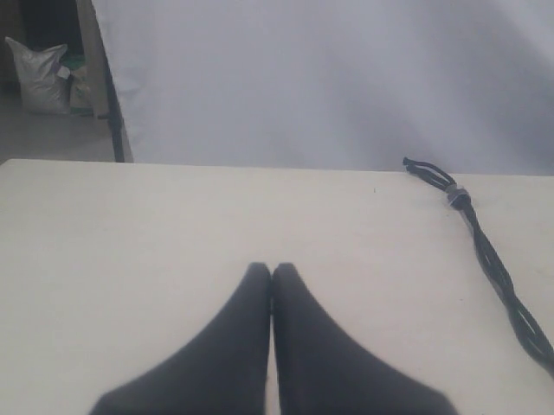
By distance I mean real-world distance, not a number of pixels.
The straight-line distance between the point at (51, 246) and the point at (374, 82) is 24.5 in.
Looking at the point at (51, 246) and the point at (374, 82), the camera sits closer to the point at (51, 246).
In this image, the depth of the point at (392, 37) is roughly 31.0 in.
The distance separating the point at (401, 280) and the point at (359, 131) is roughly 18.3 in.
